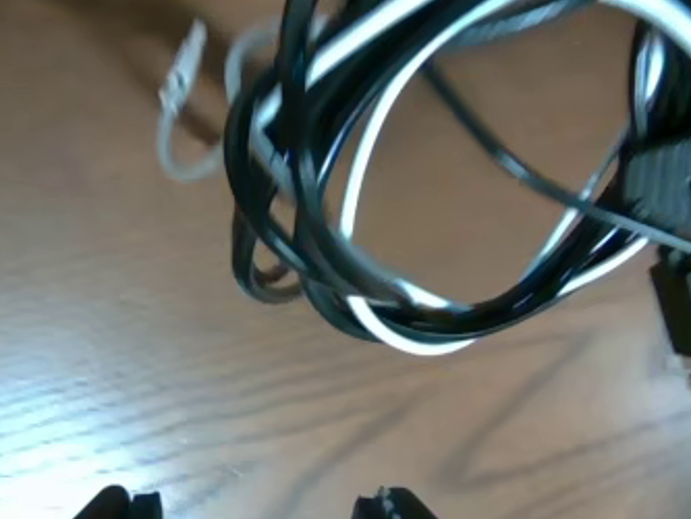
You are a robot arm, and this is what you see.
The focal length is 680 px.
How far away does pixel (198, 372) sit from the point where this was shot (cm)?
25.5
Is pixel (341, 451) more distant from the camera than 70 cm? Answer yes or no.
no
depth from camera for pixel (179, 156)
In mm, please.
243
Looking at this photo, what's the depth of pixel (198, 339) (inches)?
10.0
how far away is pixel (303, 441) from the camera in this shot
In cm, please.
28.2
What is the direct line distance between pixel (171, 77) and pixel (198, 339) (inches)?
3.8
